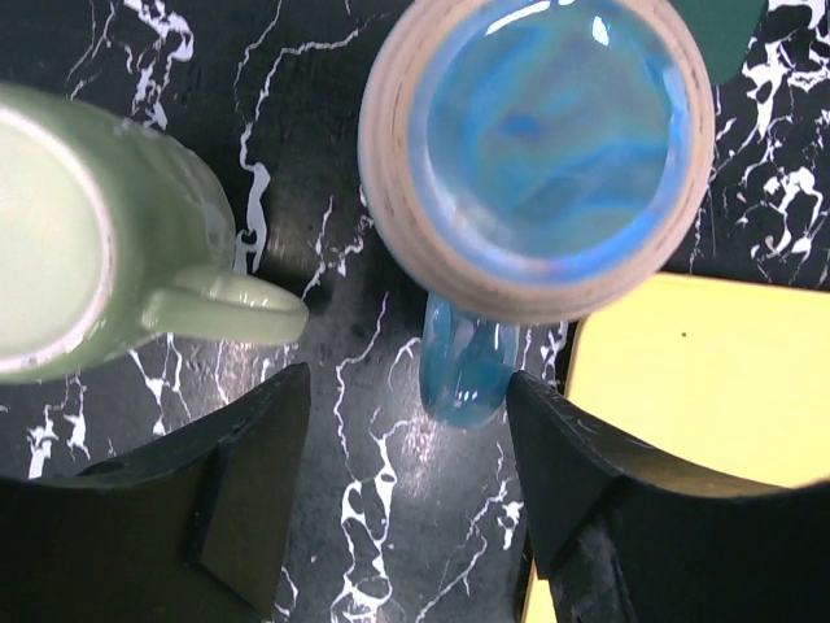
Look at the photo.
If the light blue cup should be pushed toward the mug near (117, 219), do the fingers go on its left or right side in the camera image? right
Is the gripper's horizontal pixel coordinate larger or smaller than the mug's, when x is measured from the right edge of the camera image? smaller
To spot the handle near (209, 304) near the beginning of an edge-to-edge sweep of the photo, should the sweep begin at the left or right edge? left
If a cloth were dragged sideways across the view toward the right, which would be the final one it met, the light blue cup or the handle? the light blue cup
